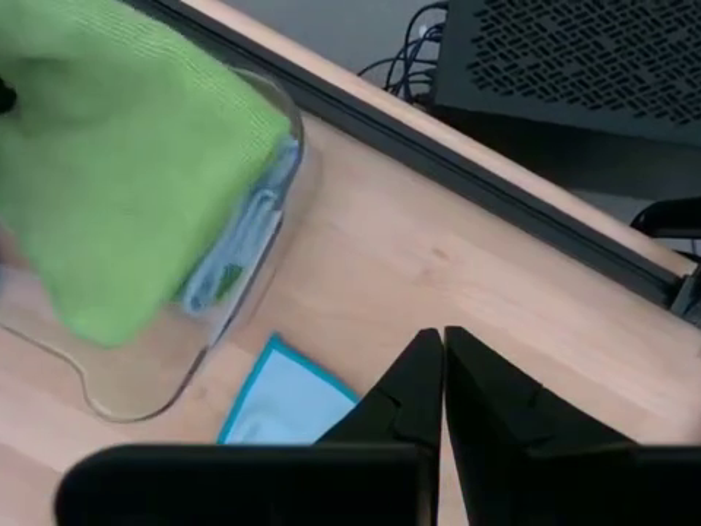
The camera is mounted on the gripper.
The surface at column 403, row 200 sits 0.303 m from the camera.
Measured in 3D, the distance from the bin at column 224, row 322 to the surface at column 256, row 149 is 0.141 m.
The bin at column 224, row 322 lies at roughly 0.323 m from the camera.
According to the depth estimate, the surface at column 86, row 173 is 0.258 m from the camera.
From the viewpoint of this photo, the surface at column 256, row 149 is 0.225 m away.
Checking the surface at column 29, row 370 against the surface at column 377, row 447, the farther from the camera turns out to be the surface at column 29, row 370.
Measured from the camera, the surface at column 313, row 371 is 0.316 m away.
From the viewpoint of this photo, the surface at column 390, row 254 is 0.307 m away.
